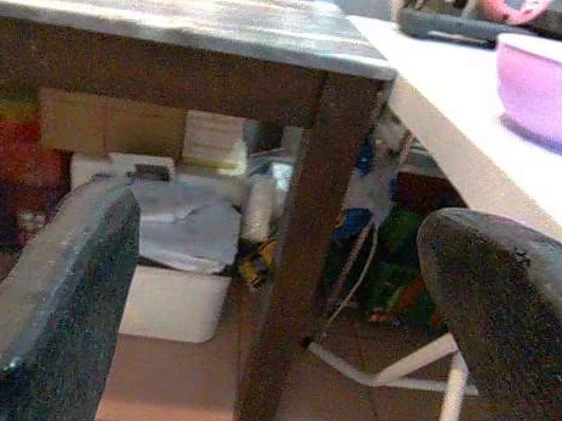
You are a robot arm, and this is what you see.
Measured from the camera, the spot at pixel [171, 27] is 47.7 cm away.
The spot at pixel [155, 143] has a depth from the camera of 106.7 cm.
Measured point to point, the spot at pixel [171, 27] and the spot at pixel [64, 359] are 46.7 cm apart.
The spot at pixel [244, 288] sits 123.6 cm from the camera.
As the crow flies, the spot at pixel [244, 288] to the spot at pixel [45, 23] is 86.1 cm.
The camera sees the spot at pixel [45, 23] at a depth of 47.9 cm.
